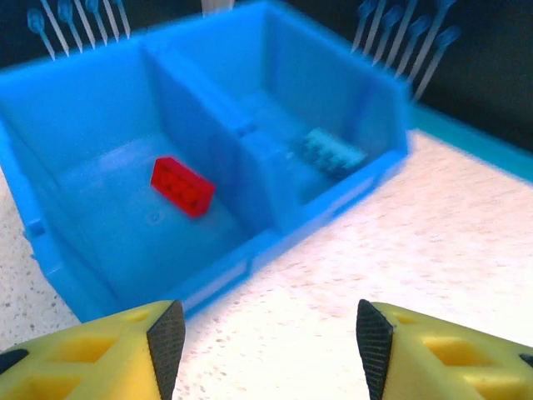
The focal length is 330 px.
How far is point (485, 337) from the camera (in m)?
0.067
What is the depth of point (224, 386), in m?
0.239
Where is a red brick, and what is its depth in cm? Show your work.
Position in the image: (181, 185)
Endpoints: (153, 168), (210, 206)
Size in the image = sqrt((210 - 153)^2 + (206 - 168)^2) = 69 px
Actual size: about 6.9 cm
Depth = focal length * actual size / size in the image = 330 * 6.9 / 69 = 33.0 cm
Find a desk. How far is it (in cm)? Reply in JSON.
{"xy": [466, 242], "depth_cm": 32.3}
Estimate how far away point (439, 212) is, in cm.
34.2
